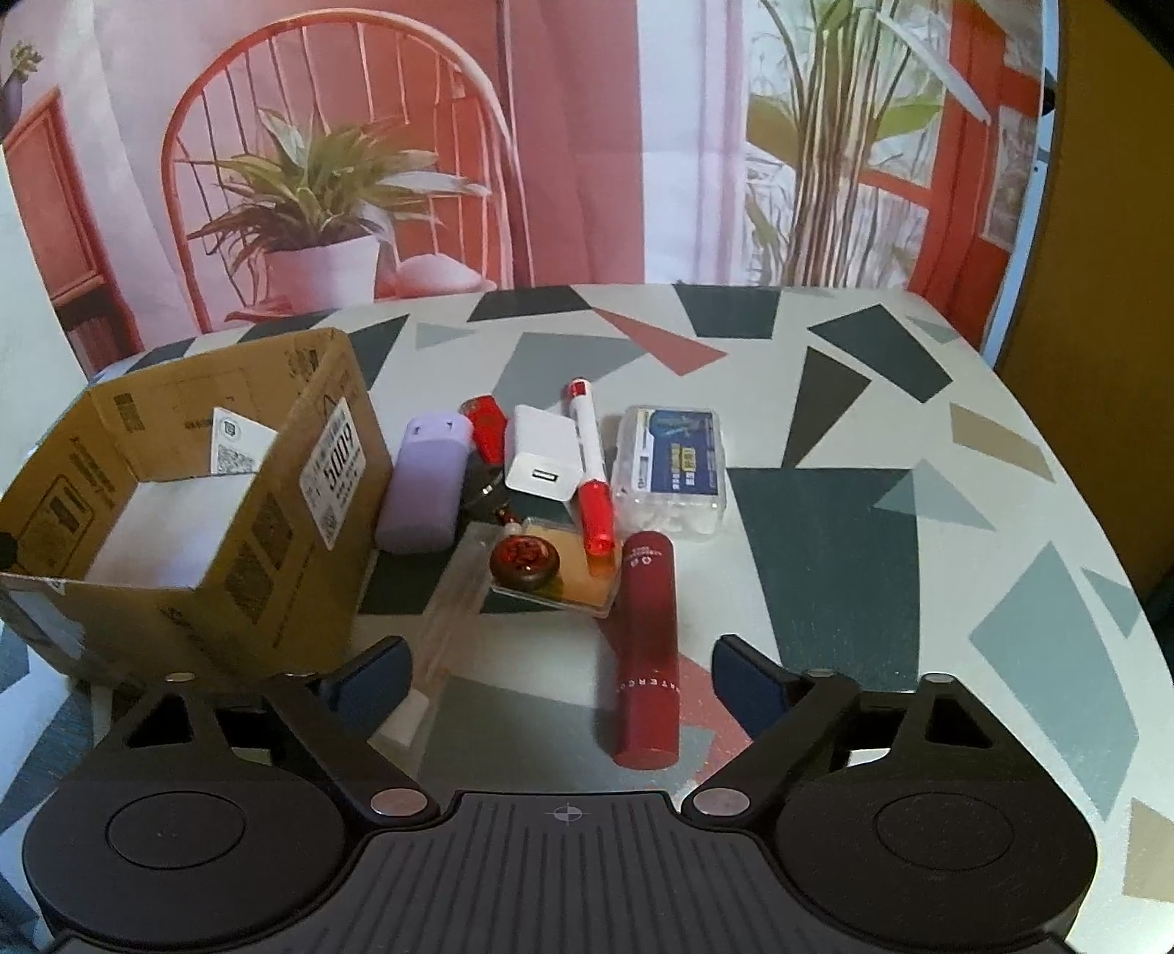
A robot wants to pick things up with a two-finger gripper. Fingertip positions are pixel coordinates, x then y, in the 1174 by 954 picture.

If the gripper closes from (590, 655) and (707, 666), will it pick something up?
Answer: Yes

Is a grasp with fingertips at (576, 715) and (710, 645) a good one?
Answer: Yes

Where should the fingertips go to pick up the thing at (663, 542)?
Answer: [[592, 649], [699, 649]]

